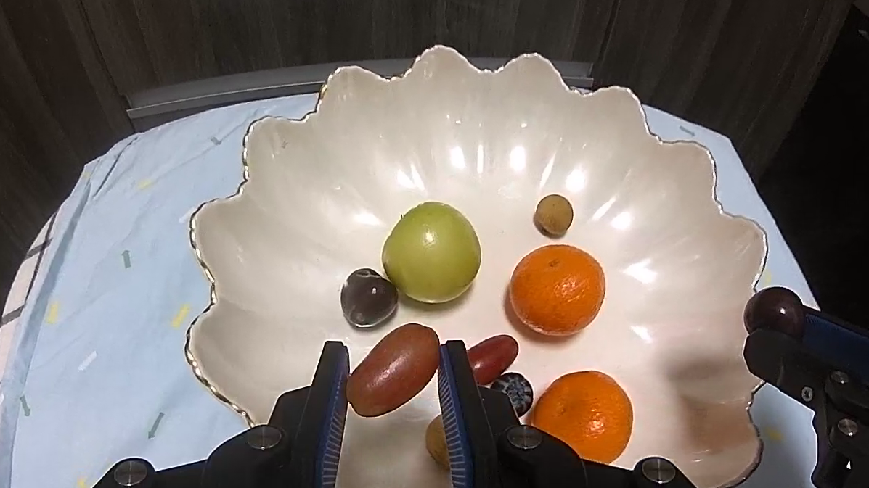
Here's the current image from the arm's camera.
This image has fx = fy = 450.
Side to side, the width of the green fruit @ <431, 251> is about 5 centimeters.
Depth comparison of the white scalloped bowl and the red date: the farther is the white scalloped bowl.
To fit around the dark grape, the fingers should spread 3 centimeters.
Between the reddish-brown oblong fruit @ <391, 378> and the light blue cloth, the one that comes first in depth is the reddish-brown oblong fruit.
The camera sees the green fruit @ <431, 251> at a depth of 20 centimeters.
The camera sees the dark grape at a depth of 21 centimeters.
